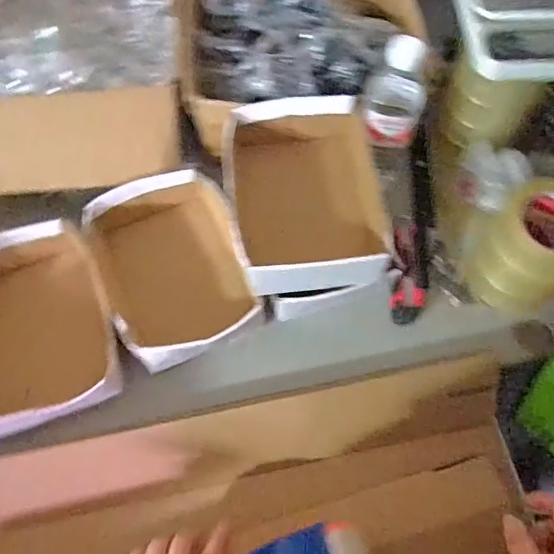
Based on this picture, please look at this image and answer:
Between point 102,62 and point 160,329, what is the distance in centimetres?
37.2

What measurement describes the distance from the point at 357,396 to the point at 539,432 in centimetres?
25.3

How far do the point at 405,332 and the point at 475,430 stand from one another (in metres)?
0.14

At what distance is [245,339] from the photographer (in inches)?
24.80

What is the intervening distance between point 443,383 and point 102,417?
40.9 cm

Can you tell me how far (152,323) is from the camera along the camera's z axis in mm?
636

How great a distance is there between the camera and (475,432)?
60.1cm

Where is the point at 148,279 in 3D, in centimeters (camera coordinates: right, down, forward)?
(-17.0, 0.3, 65.5)

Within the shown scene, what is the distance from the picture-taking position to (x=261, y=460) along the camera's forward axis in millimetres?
616

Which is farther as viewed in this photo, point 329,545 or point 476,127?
point 476,127

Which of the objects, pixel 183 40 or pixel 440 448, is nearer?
pixel 440 448

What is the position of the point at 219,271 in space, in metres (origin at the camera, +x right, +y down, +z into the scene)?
(-0.078, -0.008, 0.667)

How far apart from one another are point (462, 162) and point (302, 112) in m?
0.23

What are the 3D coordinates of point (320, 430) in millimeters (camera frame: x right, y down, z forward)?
(54, 193, 620)

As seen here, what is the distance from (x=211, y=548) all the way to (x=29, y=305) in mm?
386

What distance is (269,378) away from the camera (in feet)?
2.08

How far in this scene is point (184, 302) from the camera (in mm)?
656

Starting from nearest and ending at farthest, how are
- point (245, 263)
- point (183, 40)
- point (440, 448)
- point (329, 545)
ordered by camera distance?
point (329, 545) → point (245, 263) → point (440, 448) → point (183, 40)

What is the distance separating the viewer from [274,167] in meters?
0.64

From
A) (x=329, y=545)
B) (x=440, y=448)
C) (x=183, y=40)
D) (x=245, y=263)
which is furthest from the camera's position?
(x=183, y=40)

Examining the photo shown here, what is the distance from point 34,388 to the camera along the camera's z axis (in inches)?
23.60

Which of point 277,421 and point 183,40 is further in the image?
point 183,40

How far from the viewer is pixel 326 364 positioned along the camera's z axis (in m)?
0.63
